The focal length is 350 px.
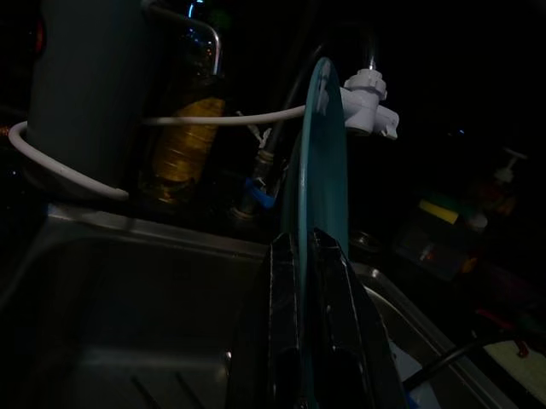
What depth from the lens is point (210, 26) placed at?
0.30m

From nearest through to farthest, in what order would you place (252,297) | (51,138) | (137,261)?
(252,297)
(51,138)
(137,261)

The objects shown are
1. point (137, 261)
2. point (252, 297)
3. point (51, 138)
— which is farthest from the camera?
point (137, 261)

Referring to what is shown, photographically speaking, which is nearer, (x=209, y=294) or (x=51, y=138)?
(x=51, y=138)

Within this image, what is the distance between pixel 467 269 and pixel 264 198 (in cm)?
42.3

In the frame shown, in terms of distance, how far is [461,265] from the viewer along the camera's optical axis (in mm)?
614

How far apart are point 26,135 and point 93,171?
0.265ft

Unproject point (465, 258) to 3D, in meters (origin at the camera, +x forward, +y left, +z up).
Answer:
(0.608, -0.336, -0.104)

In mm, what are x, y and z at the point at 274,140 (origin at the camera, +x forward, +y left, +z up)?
(473, 2, 82)

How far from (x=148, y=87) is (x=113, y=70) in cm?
4.7

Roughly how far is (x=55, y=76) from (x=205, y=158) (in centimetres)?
19.0

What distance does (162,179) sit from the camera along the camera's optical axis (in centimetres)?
45.9

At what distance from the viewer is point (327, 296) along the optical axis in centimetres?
7.6

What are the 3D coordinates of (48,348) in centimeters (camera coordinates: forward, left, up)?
(37.4, 24.9, -16.4)

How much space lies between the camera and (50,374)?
373 mm

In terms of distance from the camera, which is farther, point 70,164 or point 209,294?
point 209,294

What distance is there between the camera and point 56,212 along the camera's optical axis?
37.5 cm

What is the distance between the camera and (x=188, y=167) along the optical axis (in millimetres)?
463

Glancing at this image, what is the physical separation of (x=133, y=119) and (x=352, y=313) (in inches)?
14.71

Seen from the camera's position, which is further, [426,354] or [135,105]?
[426,354]

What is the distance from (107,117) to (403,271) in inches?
20.02

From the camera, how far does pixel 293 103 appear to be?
18.20 inches

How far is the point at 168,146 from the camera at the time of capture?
0.45m
